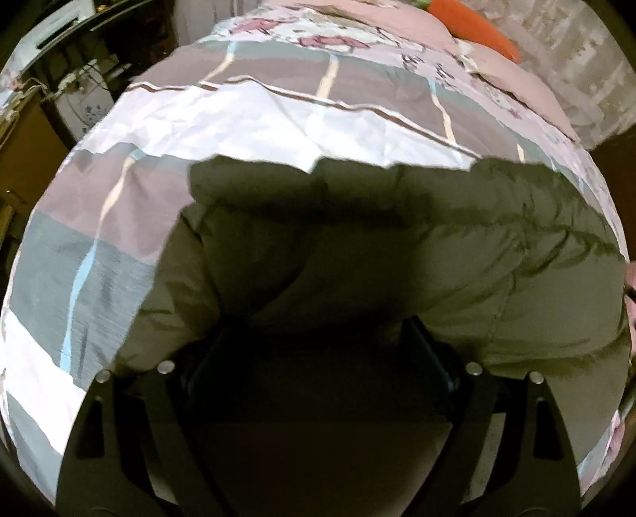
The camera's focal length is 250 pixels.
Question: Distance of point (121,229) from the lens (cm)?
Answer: 18.1 cm

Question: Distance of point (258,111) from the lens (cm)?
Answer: 25.1 cm

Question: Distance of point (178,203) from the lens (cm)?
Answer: 19.8 cm

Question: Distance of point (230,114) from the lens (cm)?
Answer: 24.8 cm

